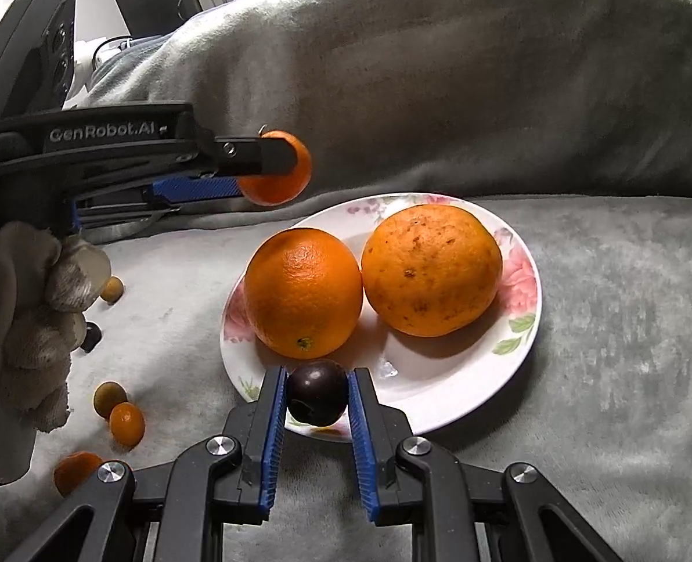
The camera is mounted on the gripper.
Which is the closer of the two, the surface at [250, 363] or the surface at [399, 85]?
the surface at [250, 363]
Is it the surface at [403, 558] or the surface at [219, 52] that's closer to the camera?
the surface at [403, 558]
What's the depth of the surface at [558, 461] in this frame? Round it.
0.12 m
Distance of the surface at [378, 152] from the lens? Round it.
0.28 m
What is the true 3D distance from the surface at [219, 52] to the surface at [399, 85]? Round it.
0.15 m
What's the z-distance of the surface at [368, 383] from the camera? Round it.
0.11 m
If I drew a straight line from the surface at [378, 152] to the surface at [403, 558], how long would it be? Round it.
0.28 m
